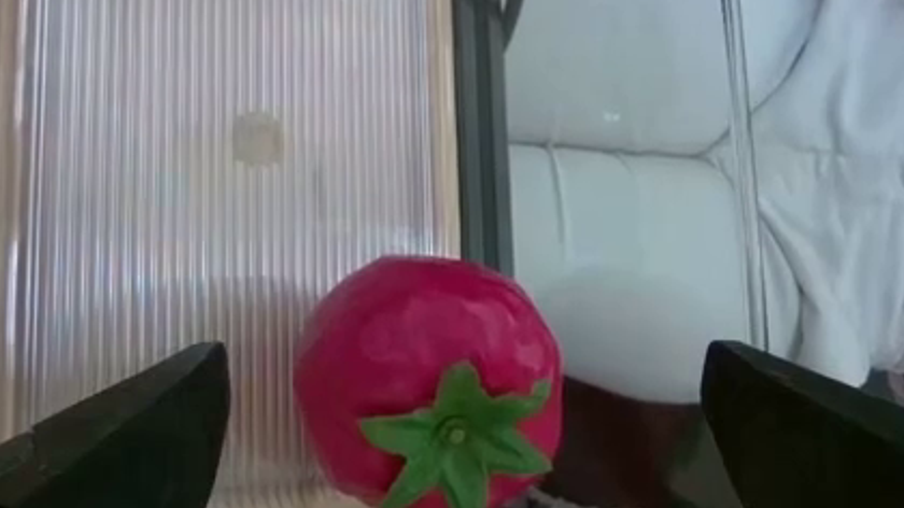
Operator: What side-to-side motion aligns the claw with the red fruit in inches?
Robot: 0.2in to the left
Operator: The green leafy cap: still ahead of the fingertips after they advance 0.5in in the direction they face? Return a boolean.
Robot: true
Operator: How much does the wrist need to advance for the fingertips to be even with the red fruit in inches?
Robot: 1.2in
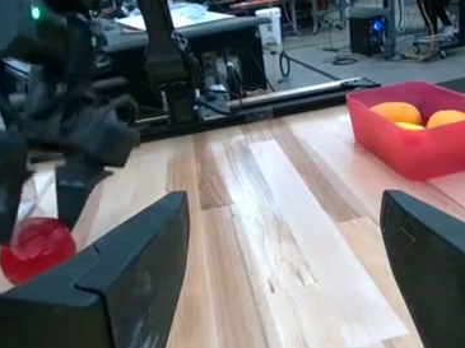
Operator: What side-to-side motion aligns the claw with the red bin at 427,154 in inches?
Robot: 7.5in to the right
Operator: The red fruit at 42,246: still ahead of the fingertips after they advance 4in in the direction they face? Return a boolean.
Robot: true
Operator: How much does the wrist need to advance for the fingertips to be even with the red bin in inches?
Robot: 13.3in
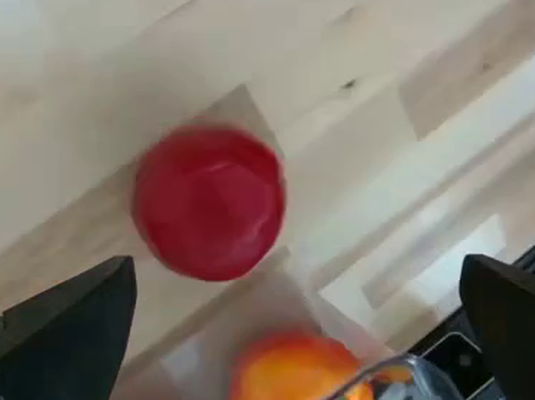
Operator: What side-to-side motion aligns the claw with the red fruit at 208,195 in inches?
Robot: 1.1in to the left
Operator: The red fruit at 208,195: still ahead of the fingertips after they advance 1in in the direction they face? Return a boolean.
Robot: true
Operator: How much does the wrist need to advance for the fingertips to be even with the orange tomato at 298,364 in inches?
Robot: 3.8in
